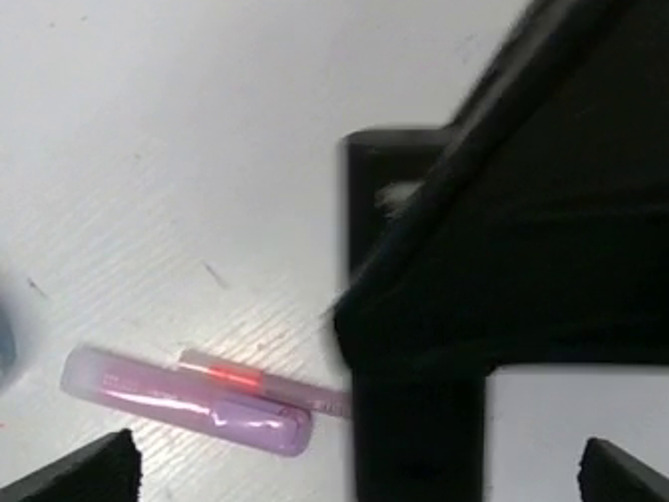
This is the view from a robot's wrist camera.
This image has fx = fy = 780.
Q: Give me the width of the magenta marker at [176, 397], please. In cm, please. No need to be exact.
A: 3 cm
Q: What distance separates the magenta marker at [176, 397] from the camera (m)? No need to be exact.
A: 0.37 m
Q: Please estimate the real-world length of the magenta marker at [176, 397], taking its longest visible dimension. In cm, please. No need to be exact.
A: 12 cm
